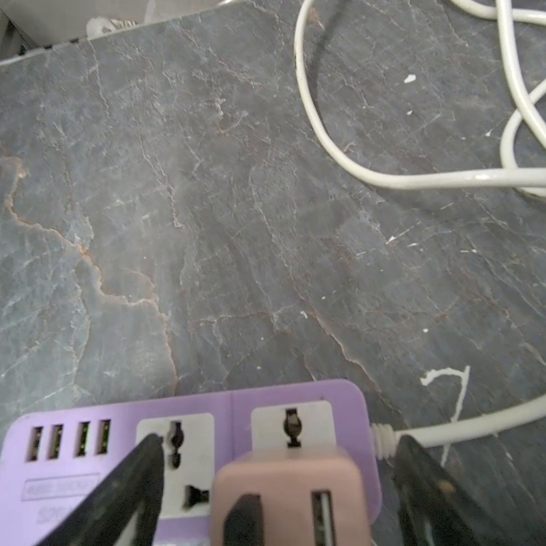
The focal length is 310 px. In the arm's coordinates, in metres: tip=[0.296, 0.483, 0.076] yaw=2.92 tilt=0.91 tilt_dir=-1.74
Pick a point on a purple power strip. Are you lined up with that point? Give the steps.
Purple power strip: at (39, 490)
Going straight down, the gripper lands at: (288, 445)
Gap right in the image ≈ -0.101 m
Gap up in the image ≈ -0.017 m
Image right, in the arm's axes = (cos(yaw), sin(yaw)) = (cos(2.92), sin(2.92)) = (-0.976, 0.220)
Image up, in the arm's axes = (-sin(yaw), cos(yaw)) = (-0.220, -0.976)
Move = gap right × image right + gap up × image up = -0.101 × (-0.976, 0.220) + (-0.017) × (-0.220, -0.976) = (0.102, -0.006) m
Goal = tip + move = (0.296, 0.483) + (0.102, -0.006) = (0.398, 0.477) m
Length of the move = √(0.102² + (-0.006)²) = 0.102 m
Lined up (within 0.02 m)? 0.102 ≥ 0.02, so no
